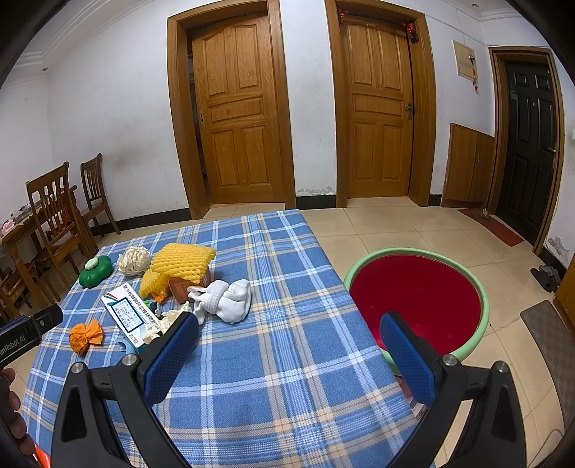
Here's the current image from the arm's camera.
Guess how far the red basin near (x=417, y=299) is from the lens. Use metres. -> 0.411 metres.
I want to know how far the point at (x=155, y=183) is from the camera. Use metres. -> 1.741 metres.
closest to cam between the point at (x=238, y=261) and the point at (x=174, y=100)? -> The point at (x=238, y=261).
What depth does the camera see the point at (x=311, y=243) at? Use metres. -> 0.387 metres.
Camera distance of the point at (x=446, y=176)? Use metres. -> 1.698 metres.
